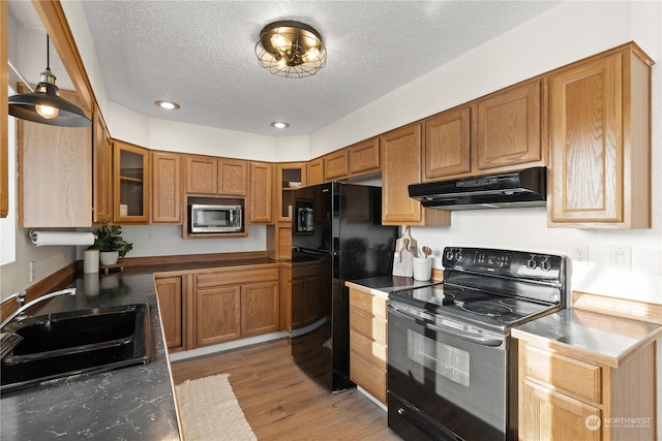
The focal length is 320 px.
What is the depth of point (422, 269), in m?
2.480
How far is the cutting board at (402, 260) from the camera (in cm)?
265.2
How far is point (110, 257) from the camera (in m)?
2.967
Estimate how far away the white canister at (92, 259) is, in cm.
285.0
